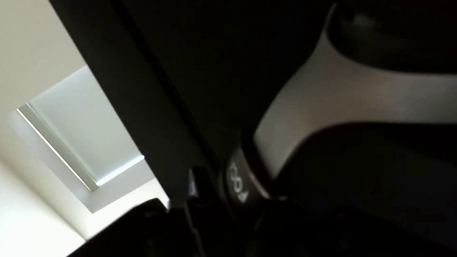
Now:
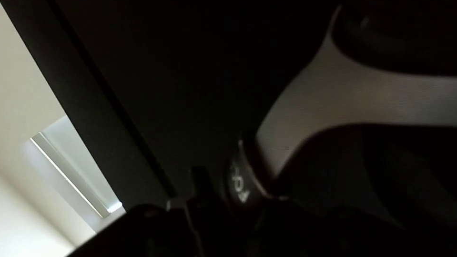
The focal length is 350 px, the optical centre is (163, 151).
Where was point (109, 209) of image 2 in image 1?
[97, 182]
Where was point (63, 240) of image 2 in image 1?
[54, 215]
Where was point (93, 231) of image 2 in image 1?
[84, 208]
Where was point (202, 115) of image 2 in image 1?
[232, 43]
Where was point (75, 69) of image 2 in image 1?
out of view
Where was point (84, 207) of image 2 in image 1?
[74, 180]
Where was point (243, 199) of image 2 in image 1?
on the gripper
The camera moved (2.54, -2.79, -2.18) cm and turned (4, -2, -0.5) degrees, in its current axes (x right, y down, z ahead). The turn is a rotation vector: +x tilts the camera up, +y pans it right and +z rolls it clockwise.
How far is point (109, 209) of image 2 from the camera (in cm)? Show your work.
Match in image 1: (97, 182)
Lens distortion: small
Without the rotation = (97, 182) rotated by (-4, 2, 0.5) degrees = (109, 206)
Shift in y = 206 - 209 = -3 px, too small to triangulate
Depth by eye ~ 376.3 cm
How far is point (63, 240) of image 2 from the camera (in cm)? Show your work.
Match in image 1: (54, 215)
Lens distortion: small
Without the rotation = (54, 215) rotated by (-4, 2, 0.5) degrees = (65, 239)
Shift in x = 65 - 63 = 2 px, too small to triangulate
Depth by eye ~ 340.8 cm
